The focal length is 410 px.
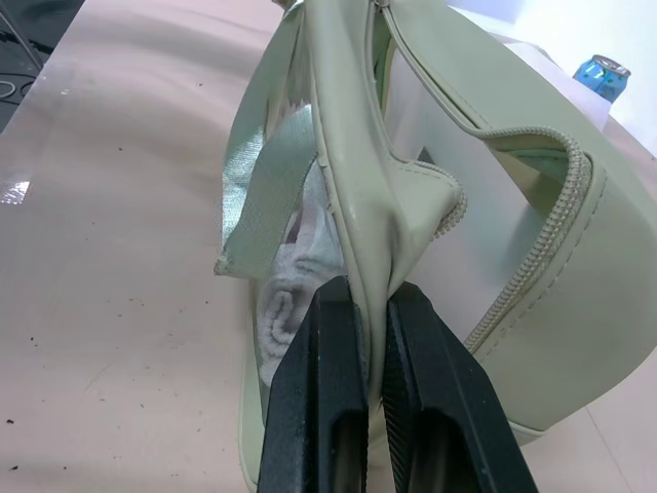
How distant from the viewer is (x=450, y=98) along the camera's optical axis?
0.111 meters

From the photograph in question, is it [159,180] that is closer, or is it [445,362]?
[445,362]

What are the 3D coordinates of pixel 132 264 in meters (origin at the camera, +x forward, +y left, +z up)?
(0.224, 0.107, -0.010)

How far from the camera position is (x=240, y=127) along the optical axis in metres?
0.211

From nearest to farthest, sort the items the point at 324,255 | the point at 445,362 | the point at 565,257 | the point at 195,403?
the point at 445,362
the point at 565,257
the point at 324,255
the point at 195,403

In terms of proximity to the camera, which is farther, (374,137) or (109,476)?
(109,476)

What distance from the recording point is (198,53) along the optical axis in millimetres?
403

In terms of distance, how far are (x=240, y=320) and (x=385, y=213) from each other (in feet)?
0.513

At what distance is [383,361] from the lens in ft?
0.247

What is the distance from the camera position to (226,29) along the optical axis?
1.500ft

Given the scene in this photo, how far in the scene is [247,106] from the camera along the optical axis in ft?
0.686

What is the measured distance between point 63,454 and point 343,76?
0.578 ft

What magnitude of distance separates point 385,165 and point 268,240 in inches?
2.37

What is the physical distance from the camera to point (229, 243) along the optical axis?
0.502 feet

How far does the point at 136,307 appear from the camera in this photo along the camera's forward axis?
208mm

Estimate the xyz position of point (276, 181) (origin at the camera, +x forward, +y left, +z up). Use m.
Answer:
(0.134, 0.016, 0.021)

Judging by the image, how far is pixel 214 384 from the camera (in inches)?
7.60

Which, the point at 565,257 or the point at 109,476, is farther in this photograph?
the point at 109,476

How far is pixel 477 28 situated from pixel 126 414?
21.3cm

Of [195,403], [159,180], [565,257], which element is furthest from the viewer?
[159,180]

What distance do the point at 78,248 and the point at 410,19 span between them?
0.202m

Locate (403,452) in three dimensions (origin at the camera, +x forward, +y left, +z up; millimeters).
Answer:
(66, -13, -34)
